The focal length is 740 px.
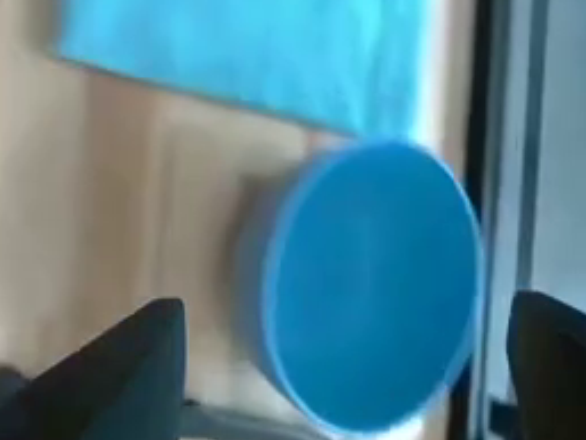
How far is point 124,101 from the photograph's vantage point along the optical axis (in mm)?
353

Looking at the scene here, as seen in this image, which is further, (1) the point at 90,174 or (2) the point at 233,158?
(2) the point at 233,158

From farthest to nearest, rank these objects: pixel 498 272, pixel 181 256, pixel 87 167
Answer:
pixel 498 272
pixel 181 256
pixel 87 167

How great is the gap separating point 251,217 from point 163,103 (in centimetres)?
7.2

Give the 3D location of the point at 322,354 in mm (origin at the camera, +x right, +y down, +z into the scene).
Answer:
(16, 75, 417)

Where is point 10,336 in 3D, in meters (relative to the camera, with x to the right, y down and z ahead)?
(-0.126, 0.051, 0.327)

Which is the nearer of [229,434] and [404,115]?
[229,434]

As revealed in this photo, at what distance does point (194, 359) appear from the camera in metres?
0.39

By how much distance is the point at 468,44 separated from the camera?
1.666 ft

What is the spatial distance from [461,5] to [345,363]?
0.26 m

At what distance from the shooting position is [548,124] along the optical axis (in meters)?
2.08

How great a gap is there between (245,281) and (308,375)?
0.08m

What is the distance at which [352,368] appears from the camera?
41.4 centimetres

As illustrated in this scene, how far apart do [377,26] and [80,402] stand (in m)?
0.40

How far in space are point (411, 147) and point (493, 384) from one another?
23.1 centimetres

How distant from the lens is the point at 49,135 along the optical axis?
1.089 feet

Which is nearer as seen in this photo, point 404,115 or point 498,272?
point 404,115

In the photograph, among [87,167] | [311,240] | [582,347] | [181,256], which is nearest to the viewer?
[582,347]

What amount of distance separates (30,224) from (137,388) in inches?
10.69

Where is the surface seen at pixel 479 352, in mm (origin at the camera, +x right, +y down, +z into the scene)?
(128, 90, 512)

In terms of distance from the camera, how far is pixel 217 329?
39.6 centimetres

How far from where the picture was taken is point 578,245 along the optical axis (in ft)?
7.25

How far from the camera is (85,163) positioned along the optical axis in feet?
1.13
